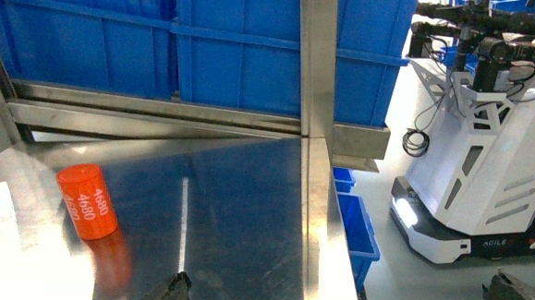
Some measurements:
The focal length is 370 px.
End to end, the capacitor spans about 9.2 centimetres.
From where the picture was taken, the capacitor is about 42.7 centimetres away.
